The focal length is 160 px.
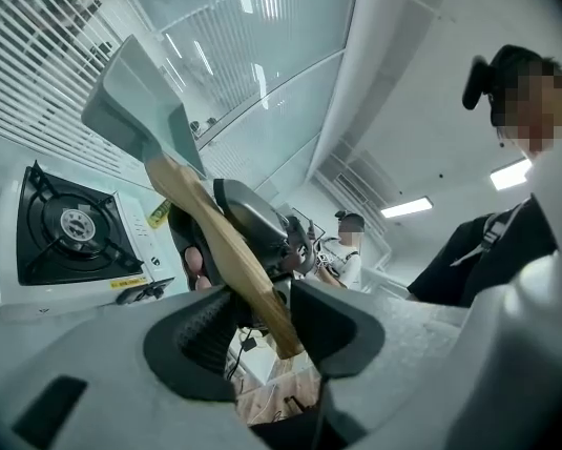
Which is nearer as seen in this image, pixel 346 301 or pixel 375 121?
pixel 346 301

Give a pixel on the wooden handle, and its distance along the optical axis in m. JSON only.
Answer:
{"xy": [214, 239], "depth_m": 0.083}

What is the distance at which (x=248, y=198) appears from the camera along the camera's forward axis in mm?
111

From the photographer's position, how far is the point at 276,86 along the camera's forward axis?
70.5 centimetres

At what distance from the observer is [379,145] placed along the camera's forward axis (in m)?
2.193

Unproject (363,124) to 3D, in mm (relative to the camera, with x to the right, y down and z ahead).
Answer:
(1368, -1559, 2106)

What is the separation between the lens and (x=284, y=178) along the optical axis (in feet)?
6.996

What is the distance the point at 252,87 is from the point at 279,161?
99.0cm

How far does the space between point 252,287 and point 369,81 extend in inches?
97.12

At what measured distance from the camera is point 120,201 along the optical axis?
27.0cm

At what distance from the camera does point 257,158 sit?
1.216m

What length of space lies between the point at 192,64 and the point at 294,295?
2.406 ft

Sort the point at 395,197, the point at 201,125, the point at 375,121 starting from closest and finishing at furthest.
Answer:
the point at 201,125 < the point at 375,121 < the point at 395,197

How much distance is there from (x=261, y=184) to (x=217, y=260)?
5.602ft

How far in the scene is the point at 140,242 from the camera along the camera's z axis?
0.900ft

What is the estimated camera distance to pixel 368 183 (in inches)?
119.15

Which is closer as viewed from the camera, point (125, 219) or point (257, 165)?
point (125, 219)

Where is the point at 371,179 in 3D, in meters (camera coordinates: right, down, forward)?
(1.821, -0.871, 2.891)
